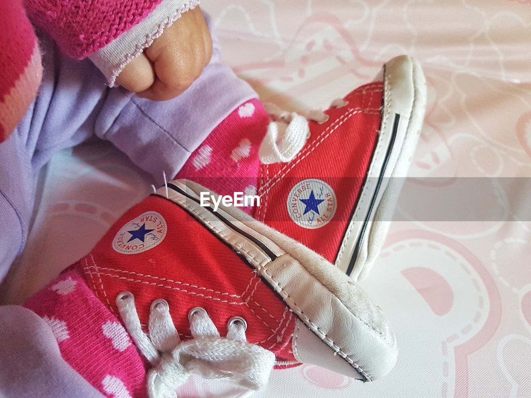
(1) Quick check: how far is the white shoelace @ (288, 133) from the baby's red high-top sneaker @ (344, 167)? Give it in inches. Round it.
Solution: Approximately 1 inch.
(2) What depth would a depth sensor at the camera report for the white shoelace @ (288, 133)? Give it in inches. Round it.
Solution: The camera is 10 inches from the white shoelace @ (288, 133).
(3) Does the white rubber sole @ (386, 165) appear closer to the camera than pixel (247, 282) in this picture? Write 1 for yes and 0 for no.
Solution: 0
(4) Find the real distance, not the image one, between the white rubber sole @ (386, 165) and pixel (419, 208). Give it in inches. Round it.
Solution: Close to 1 inch.
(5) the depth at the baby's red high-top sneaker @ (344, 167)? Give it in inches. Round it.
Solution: About 10 inches from the camera.
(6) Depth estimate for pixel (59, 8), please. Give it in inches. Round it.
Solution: Its depth is about 8 inches.
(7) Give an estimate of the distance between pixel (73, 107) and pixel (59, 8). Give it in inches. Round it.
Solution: The distance is about 2 inches.
